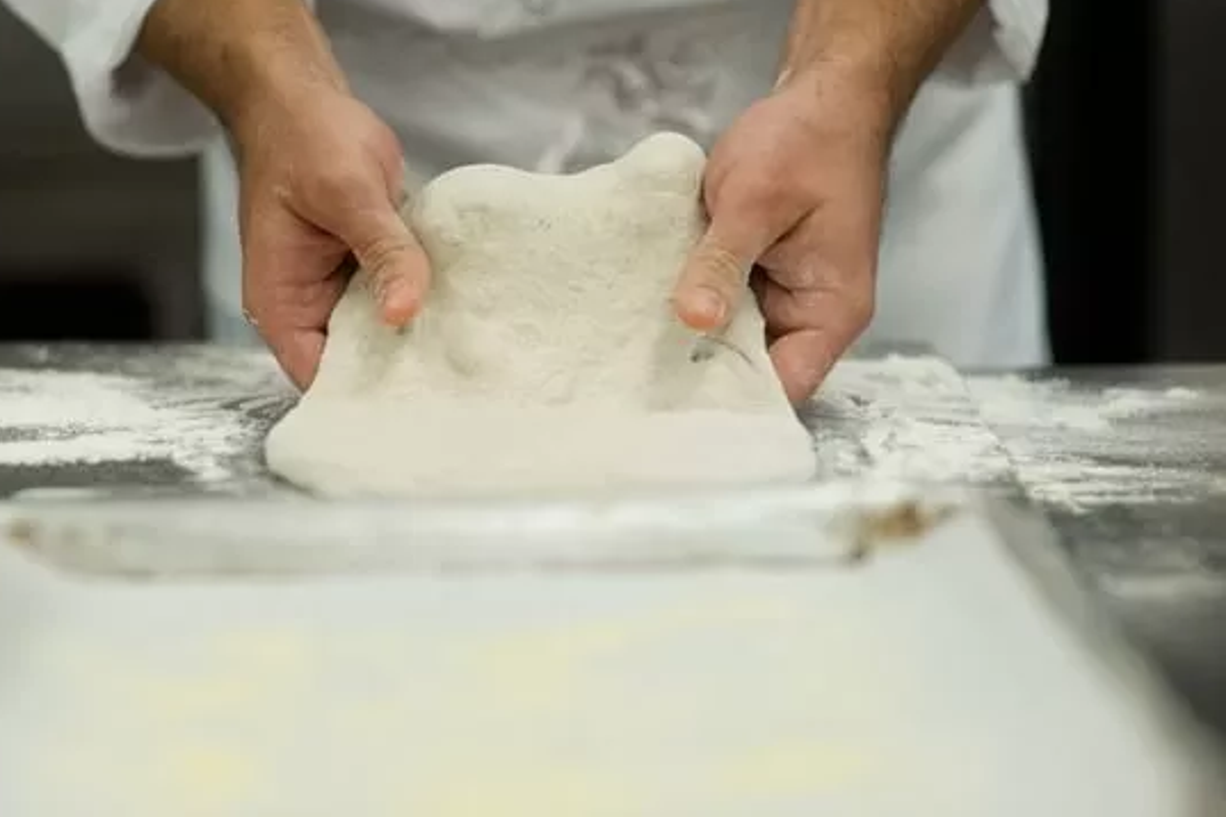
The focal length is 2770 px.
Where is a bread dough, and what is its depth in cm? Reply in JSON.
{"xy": [546, 350], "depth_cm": 138.7}
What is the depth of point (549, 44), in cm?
169.9
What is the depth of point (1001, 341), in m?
1.881
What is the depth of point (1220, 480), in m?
1.349
